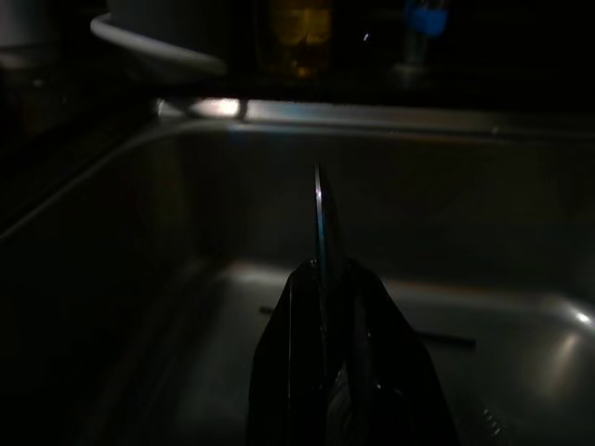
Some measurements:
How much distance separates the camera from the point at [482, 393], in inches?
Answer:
14 in.
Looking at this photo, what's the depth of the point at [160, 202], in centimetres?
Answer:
35 cm.
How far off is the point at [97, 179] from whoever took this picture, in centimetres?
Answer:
29 cm.
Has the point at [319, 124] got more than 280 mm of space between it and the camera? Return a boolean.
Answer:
True
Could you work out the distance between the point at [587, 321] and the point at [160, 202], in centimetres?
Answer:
44 cm.
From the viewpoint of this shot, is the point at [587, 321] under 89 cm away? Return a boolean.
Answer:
True
